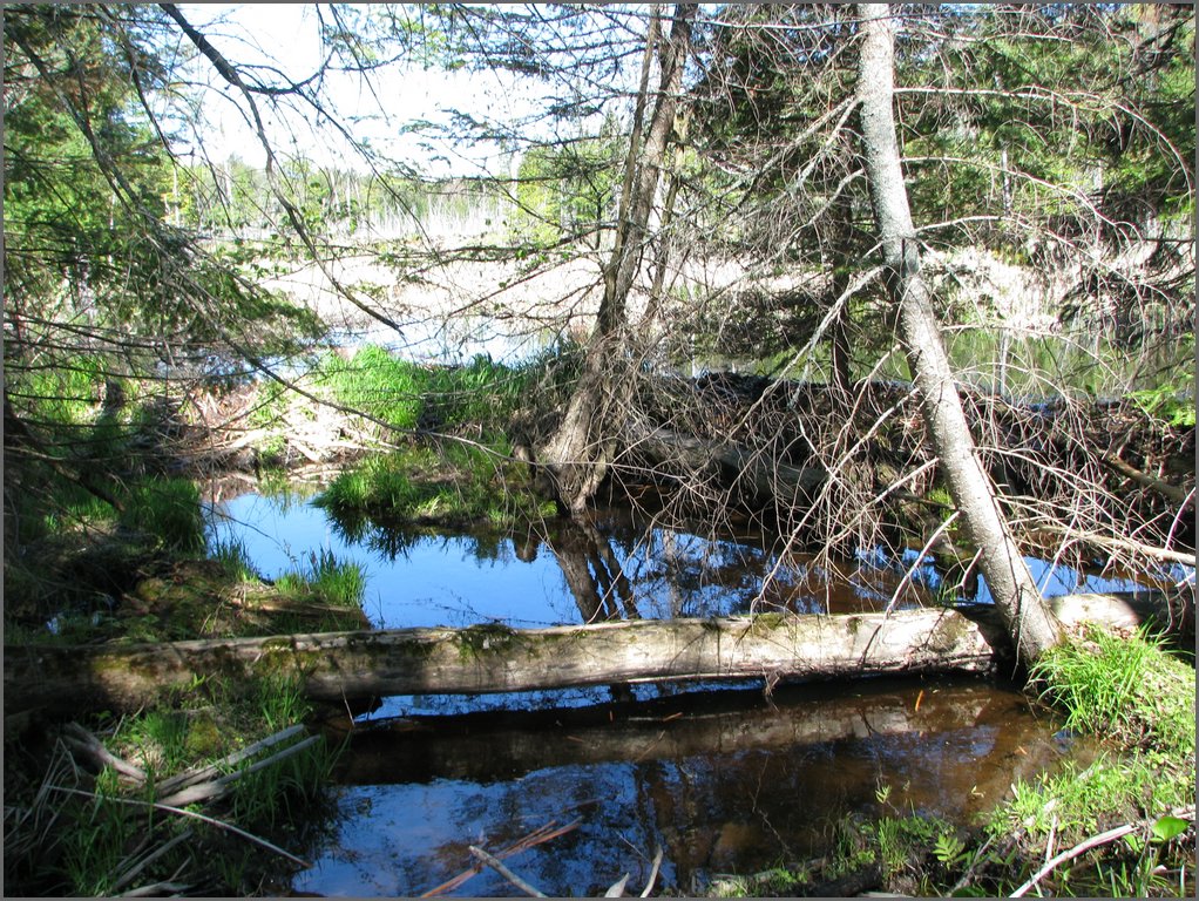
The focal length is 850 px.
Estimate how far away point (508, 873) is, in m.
3.381
